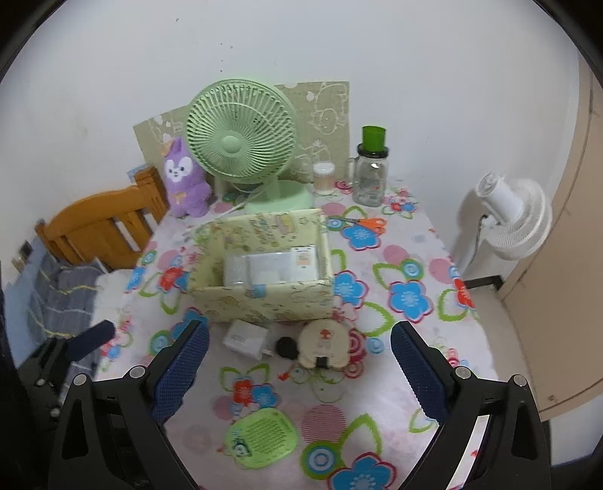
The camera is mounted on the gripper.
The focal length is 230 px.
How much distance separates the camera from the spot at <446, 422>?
Around 43 millimeters.

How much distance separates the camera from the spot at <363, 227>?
Around 482 millimeters.

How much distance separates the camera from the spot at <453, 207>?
Around 700 millimeters.

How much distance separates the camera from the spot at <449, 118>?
Around 469 millimeters.

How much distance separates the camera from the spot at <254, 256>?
Around 431 millimeters.

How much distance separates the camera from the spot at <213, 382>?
Around 287 millimeters.

